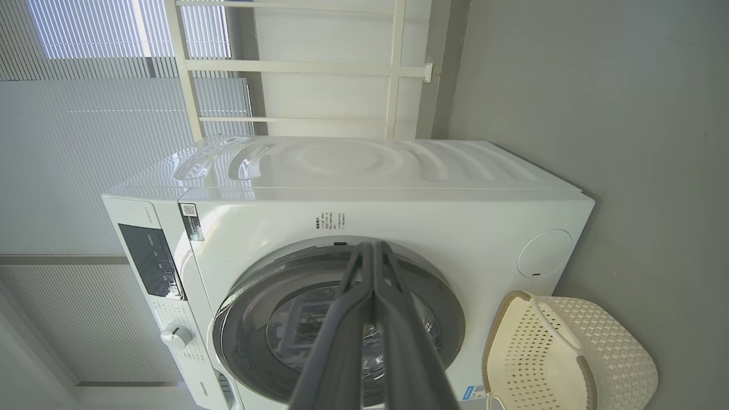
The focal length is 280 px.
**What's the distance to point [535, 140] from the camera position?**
Around 0.614 metres.

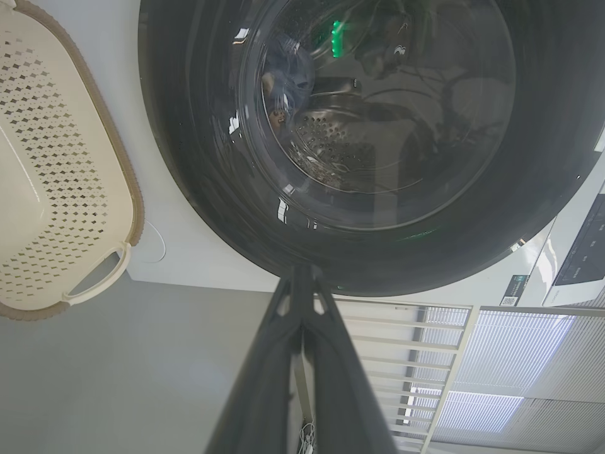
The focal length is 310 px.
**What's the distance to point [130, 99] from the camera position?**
Around 0.358 metres.

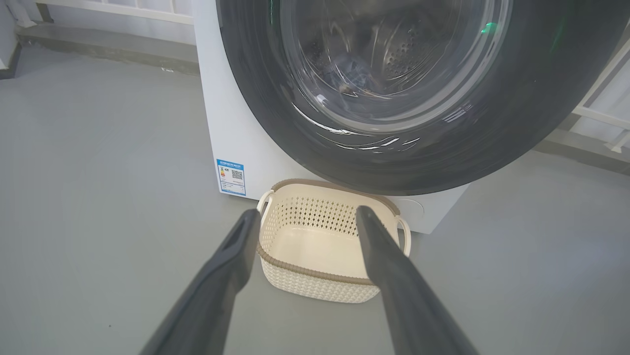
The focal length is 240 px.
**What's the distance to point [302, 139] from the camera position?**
Around 0.441 metres.

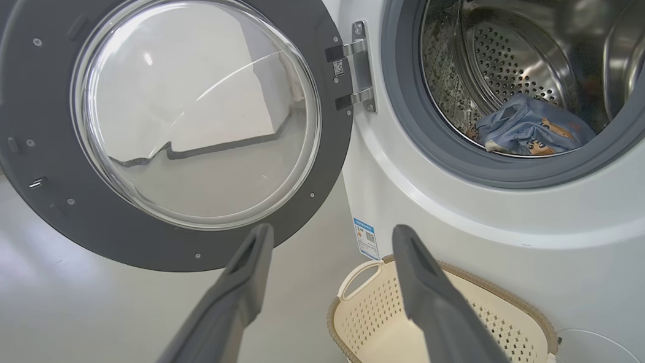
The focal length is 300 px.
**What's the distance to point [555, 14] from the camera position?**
Around 0.506 metres.

